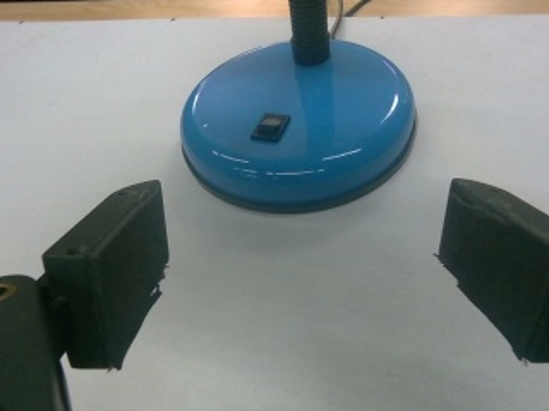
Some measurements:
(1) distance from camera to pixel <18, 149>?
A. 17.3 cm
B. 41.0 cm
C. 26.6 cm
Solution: C. 26.6 cm
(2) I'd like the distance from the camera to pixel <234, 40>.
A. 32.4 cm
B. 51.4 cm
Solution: A. 32.4 cm
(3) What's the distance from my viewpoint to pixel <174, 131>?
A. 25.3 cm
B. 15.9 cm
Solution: A. 25.3 cm
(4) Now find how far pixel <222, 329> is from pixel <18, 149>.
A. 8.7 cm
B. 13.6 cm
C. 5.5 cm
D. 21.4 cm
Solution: D. 21.4 cm
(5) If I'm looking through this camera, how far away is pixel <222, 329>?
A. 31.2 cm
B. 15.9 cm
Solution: B. 15.9 cm
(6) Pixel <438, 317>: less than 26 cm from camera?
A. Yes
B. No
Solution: A. Yes
